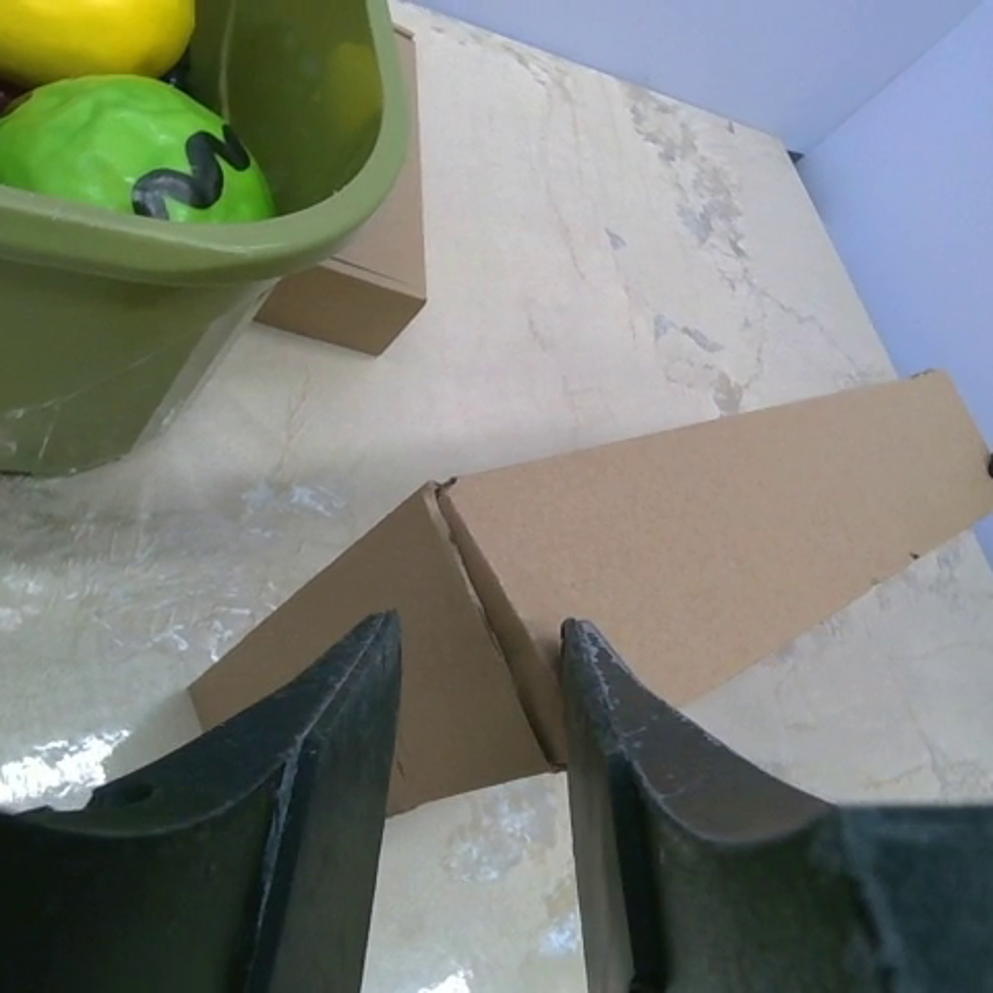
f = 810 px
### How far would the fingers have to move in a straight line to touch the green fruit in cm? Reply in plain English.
The Euclidean distance from the gripper fingertips to the green fruit is 16.2 cm.

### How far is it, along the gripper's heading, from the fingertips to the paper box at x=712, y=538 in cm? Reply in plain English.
Measured along the approach axis, the fingertips are short of the paper box at x=712, y=538 by 4.5 cm.

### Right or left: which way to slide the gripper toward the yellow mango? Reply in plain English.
The side of the gripper that the yellow mango is on is the left.

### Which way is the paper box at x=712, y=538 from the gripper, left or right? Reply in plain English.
To center on the paper box at x=712, y=538, the arm must translate right.

